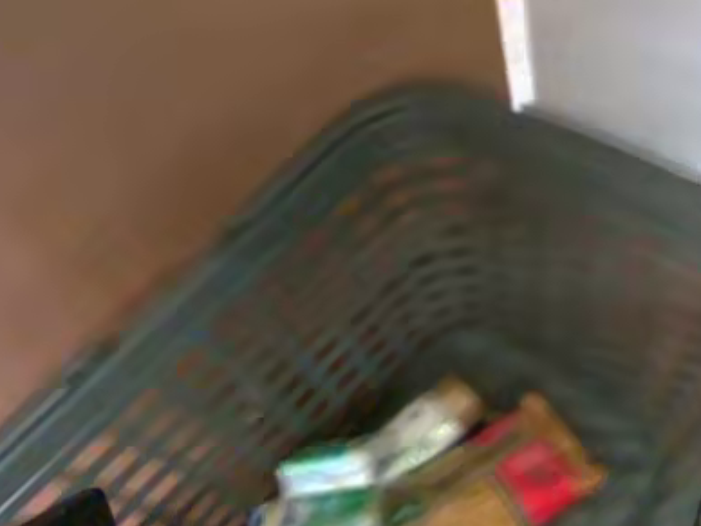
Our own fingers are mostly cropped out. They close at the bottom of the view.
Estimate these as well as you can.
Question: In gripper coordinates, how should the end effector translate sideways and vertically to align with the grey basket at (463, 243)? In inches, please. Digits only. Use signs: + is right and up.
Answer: 1.5, -2.8

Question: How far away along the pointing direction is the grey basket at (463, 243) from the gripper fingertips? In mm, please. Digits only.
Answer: 335

